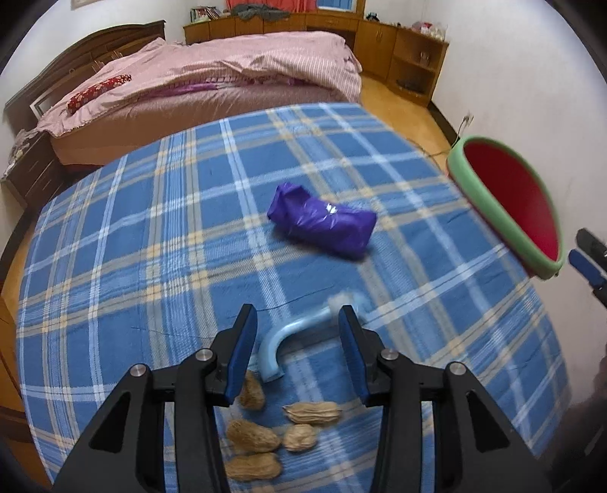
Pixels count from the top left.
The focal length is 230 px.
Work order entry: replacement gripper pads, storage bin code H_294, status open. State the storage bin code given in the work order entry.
The storage bin code is H_294.
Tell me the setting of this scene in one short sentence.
The scene is in a bedroom, at a table covered with a blue plaid cloth.
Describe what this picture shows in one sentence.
A black two-fingered gripper with blue pads reaches over a plaid cloth holding several peanuts, a pale blue curved object and a crumpled purple wrapper, with a green-rimmed red container and a bed beyond.
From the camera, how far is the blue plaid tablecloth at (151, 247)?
163 millimetres.
